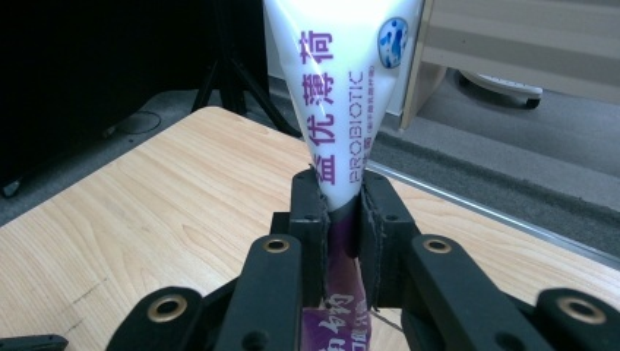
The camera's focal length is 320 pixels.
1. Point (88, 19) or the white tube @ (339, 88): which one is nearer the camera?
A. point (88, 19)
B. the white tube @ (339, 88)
B
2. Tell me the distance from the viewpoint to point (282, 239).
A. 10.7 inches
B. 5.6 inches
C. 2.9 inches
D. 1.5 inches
C
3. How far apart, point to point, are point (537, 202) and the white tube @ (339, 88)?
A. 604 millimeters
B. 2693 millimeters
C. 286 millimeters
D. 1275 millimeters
D
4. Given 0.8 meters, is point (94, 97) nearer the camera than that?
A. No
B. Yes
A
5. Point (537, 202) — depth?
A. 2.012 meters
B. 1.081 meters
B
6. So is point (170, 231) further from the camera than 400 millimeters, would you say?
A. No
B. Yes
A
